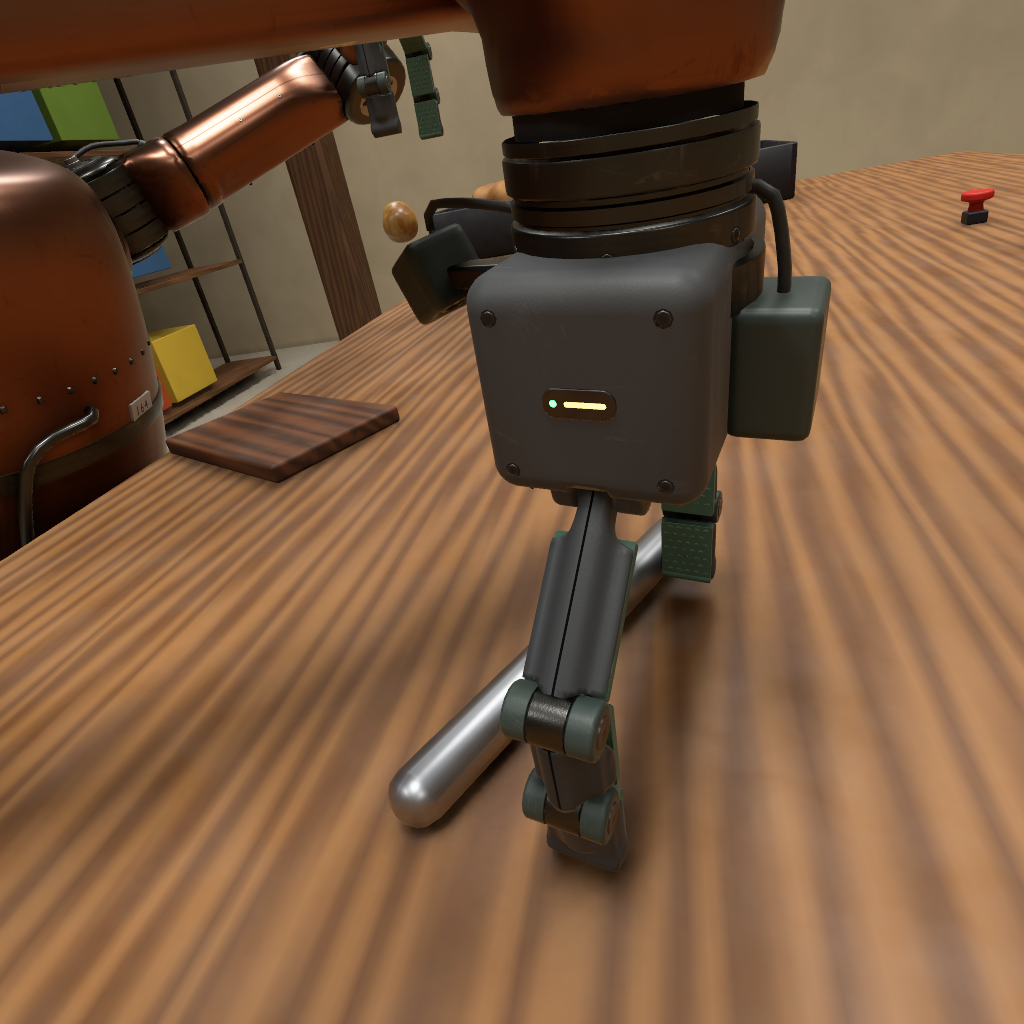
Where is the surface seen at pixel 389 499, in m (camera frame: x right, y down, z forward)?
(-0.095, -0.010, 0.501)

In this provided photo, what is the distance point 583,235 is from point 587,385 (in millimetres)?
34

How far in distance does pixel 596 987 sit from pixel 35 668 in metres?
0.367

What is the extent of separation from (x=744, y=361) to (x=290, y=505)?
1.420ft

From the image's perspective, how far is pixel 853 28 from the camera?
3.695 metres

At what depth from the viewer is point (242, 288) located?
519.6 centimetres

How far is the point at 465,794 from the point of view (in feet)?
0.820

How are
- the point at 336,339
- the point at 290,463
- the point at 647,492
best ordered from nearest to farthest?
the point at 647,492 → the point at 290,463 → the point at 336,339

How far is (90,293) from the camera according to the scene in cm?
61.7

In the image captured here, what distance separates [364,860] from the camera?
9.17 inches

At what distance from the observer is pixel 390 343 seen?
1008mm

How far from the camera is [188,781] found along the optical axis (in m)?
0.282

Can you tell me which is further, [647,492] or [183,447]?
[183,447]

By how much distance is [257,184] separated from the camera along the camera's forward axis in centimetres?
476.9

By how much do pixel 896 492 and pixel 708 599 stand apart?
0.489ft

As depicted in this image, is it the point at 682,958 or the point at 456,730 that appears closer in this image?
the point at 682,958

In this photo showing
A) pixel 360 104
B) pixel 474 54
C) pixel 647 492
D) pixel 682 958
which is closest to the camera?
pixel 647 492

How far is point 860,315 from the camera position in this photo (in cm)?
69.5

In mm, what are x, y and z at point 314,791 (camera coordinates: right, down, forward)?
(-81, 114, 265)

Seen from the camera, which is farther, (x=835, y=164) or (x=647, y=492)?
(x=835, y=164)

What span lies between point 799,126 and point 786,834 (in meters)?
4.796

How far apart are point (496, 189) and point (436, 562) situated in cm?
165.9

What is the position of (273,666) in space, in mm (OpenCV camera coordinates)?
(-126, 82, 343)
